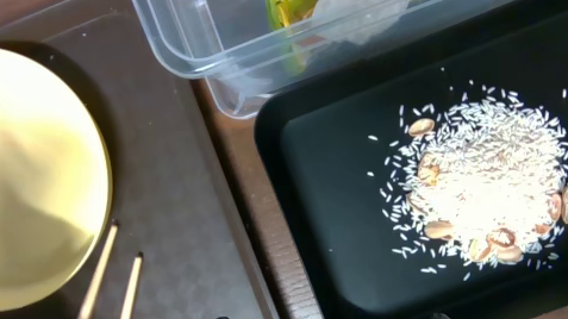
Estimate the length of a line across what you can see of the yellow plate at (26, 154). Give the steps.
Actual size: about 17.7 cm
Edges: (28, 58), (28, 304)
Size in the image = 304 - 58 = 246 px
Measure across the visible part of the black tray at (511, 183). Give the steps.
Actual size: about 19.7 cm
Edges: (456, 26), (555, 309)
Size in the image = sqrt((555 - 456)^2 + (309 - 26)^2) = 300 px
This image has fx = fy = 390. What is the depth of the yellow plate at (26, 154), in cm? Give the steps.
Depth = focal length * actual size / size in the image = 390 * 17.7 / 246 = 28.1 cm
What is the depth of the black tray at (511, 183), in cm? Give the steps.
Depth = focal length * actual size / size in the image = 390 * 19.7 / 300 = 25.6 cm
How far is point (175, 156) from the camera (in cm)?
28.2
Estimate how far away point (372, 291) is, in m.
0.283
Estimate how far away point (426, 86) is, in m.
0.272
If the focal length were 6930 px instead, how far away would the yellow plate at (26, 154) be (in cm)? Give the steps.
Depth = focal length * actual size / size in the image = 6930 * 17.7 / 246 = 498.6 cm
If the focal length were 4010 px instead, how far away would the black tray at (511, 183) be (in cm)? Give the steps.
Depth = focal length * actual size / size in the image = 4010 * 19.7 / 300 = 263.3 cm
